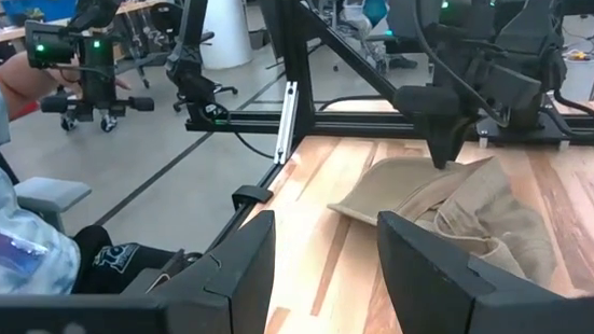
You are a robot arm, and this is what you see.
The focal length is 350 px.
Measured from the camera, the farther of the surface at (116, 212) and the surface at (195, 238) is the surface at (116, 212).
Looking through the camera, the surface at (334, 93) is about 3.2 m away.
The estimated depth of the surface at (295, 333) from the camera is 0.3 m.
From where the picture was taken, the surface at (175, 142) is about 2.8 m away.
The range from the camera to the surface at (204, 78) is 0.7 m.
